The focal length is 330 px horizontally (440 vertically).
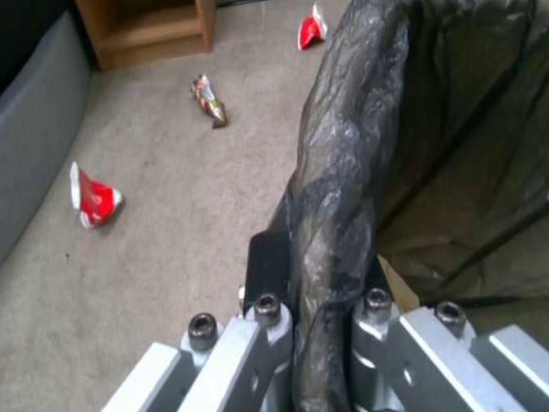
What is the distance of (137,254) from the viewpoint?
718 millimetres

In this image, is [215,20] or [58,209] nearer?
[58,209]

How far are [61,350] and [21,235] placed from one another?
312 millimetres

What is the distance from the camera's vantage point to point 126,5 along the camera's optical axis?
1.372 m

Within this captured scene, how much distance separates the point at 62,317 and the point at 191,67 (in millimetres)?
742

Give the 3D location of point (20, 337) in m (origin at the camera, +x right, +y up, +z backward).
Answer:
(-0.461, -0.179, -0.602)

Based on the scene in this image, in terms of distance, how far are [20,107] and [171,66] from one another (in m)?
0.489

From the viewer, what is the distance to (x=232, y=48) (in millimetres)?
1193

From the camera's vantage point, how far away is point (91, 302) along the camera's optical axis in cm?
63.4

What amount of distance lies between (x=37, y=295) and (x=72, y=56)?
2.023 ft

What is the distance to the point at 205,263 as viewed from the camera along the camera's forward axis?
67.1cm

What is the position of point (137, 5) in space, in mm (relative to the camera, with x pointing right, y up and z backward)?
(-549, 602, -1357)

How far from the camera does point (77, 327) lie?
603mm

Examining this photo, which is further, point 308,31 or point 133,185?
point 308,31

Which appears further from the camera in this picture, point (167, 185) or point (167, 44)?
point (167, 44)

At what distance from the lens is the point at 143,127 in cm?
97.6

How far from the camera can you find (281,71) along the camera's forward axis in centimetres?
106.2

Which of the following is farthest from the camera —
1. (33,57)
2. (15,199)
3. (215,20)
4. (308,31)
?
(215,20)

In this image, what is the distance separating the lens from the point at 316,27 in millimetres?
1106

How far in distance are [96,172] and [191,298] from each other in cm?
45.8

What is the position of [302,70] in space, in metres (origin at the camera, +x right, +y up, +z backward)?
(0.088, 0.313, -1.050)

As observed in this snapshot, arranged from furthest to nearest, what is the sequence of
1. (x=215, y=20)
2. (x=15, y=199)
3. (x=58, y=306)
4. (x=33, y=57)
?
(x=215, y=20) > (x=33, y=57) > (x=15, y=199) > (x=58, y=306)

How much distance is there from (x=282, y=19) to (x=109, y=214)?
0.845m
